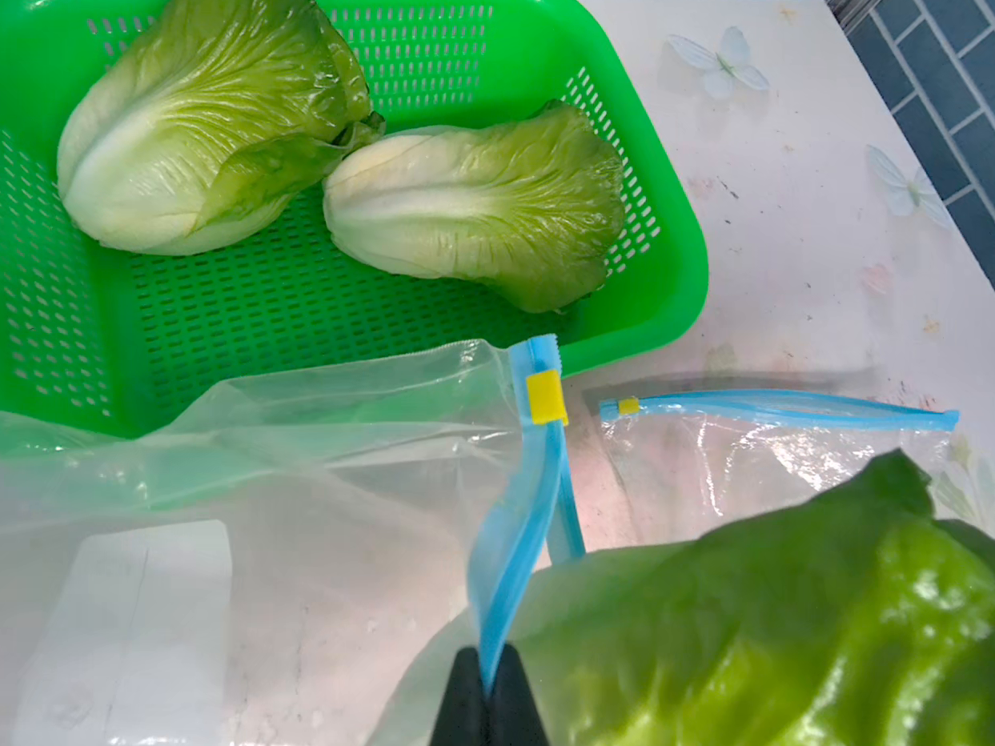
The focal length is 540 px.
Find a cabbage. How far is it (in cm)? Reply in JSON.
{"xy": [228, 108], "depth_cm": 26.4}
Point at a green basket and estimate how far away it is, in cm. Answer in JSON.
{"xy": [90, 335], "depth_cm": 28.6}
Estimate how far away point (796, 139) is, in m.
0.553
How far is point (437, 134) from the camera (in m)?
0.315
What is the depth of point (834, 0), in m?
0.657
